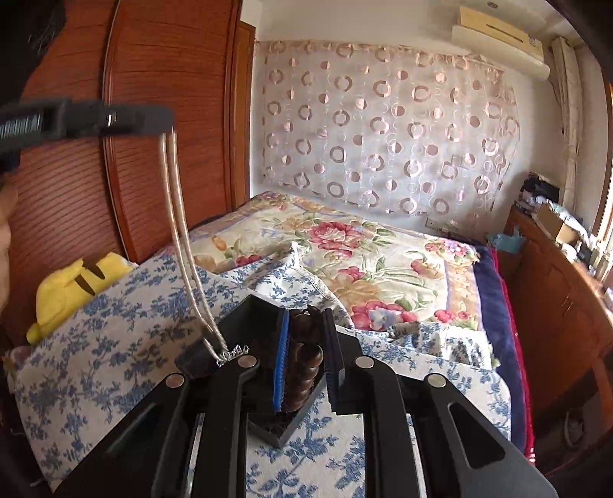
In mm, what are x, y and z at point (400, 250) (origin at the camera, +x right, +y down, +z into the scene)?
(459, -36, 1070)

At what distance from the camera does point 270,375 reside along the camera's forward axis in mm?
75

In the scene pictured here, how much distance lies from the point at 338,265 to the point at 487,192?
154.3 centimetres

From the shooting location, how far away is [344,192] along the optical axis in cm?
201.8

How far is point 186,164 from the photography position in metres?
0.964

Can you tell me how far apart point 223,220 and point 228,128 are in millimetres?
530

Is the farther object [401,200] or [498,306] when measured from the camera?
[401,200]

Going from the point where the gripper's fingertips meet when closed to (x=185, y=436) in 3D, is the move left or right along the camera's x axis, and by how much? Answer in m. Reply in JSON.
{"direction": "left", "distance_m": 0.038}

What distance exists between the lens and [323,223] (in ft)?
4.104

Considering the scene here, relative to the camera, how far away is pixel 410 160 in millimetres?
1652

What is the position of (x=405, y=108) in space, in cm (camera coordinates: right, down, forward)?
(78.1, -116.5, 145.2)

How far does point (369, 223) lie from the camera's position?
1281 millimetres

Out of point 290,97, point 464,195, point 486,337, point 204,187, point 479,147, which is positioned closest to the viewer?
point 486,337

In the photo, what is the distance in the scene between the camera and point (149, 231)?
867 millimetres

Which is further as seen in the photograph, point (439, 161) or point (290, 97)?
point (290, 97)

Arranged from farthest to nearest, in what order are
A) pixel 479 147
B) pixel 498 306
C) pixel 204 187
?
pixel 479 147 > pixel 204 187 > pixel 498 306

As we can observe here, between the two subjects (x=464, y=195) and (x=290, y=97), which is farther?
(x=290, y=97)

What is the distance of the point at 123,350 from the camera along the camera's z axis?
0.241 m

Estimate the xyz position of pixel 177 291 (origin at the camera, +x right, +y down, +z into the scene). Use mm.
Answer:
(-216, 56, 354)

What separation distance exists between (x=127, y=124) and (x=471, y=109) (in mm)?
2076

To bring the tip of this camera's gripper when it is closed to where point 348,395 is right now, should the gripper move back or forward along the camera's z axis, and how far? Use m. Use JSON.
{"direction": "back", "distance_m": 0.062}

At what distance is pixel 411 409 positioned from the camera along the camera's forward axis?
0.201ft

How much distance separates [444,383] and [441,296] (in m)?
0.879

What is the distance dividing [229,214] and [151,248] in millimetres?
470

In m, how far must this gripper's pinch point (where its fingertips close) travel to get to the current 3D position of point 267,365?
0.053

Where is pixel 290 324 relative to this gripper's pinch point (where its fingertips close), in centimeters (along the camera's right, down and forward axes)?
(-0.9, -0.2, -1.0)

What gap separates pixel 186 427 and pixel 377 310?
2.343ft
